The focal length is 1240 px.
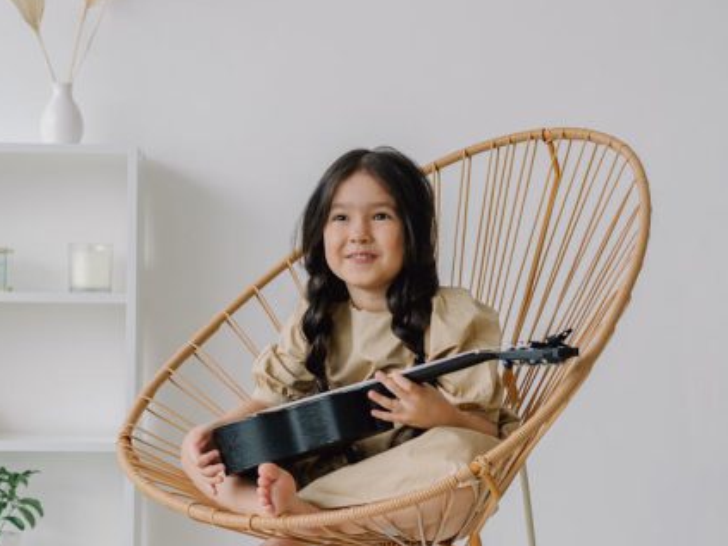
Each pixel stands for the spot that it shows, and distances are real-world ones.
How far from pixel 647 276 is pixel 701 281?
0.11 m

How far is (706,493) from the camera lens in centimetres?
258

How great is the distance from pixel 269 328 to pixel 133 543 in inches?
20.4

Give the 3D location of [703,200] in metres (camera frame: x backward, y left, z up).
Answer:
(-2.60, -0.71, 0.15)

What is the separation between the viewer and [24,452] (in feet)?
8.07

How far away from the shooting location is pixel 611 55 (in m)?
2.60

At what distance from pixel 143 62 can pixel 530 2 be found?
2.67 ft

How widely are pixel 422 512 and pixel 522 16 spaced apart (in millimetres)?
1401

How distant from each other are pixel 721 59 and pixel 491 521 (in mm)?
1079

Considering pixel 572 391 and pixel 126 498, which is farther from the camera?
pixel 126 498

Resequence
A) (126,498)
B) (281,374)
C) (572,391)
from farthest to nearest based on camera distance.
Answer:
(126,498), (281,374), (572,391)

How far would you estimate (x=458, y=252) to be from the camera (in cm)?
250

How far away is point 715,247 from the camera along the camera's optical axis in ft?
8.55

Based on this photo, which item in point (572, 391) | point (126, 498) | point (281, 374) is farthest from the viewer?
point (126, 498)

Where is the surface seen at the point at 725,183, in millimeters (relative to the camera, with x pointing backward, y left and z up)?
(-2611, -756, 187)

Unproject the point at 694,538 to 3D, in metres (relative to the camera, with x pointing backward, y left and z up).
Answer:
(-2.58, -0.68, -0.55)

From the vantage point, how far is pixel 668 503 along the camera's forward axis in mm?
2571

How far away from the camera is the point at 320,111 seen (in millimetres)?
2555

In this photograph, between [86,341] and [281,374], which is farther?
[86,341]

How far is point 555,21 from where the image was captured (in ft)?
8.49

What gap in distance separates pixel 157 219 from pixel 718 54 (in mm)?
1223

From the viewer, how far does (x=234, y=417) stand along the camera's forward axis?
1787 mm

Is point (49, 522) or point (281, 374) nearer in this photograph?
point (281, 374)
